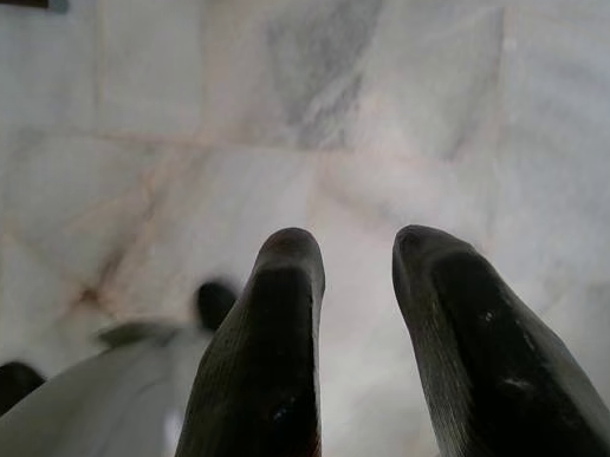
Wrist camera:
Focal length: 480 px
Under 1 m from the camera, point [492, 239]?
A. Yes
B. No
A.
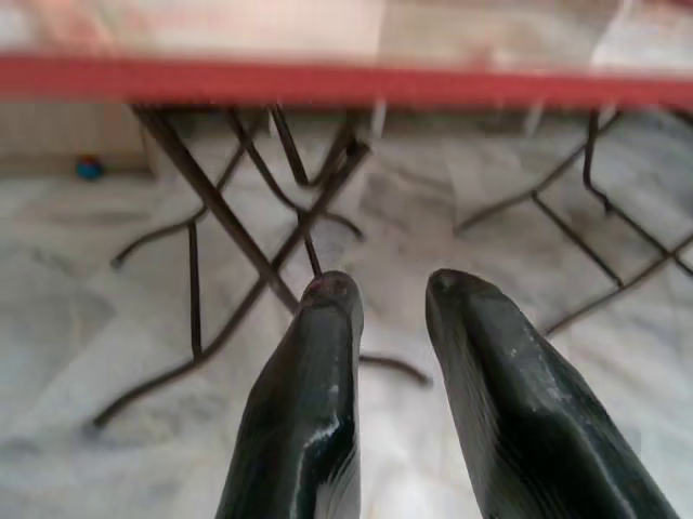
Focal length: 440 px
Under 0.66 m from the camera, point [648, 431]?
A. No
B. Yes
A.
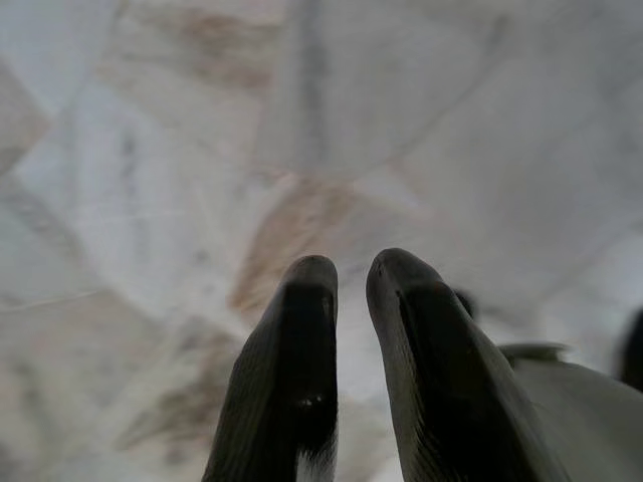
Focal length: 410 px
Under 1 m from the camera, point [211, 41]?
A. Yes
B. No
A.
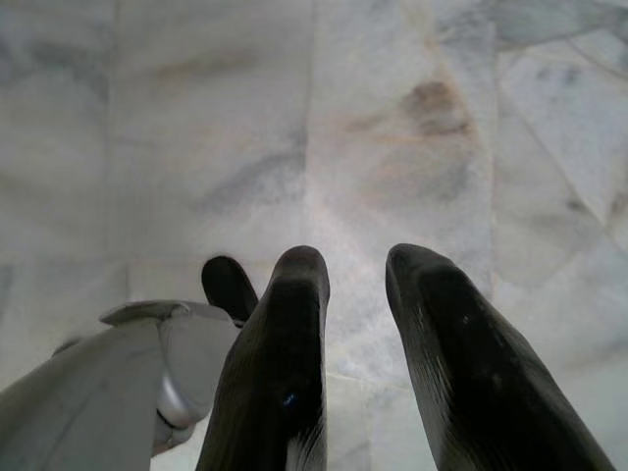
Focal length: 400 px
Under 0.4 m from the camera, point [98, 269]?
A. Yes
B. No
B.
